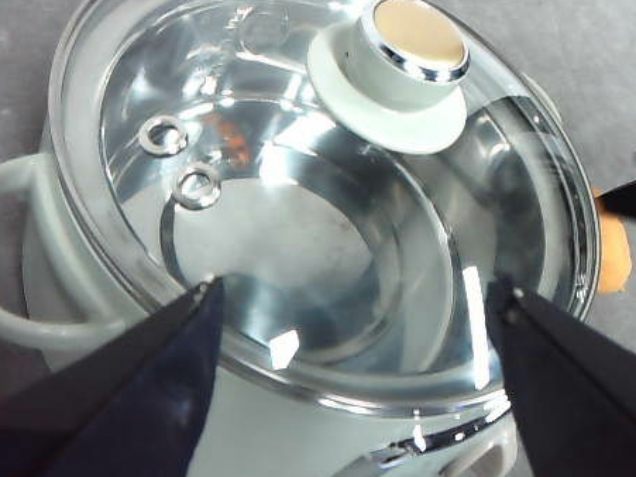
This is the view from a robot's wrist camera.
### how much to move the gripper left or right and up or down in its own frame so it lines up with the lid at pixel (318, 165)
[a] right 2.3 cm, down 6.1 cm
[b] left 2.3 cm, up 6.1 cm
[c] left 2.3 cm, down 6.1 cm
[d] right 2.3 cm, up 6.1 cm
[c] left 2.3 cm, down 6.1 cm

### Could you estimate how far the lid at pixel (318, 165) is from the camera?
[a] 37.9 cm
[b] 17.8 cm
[a] 37.9 cm

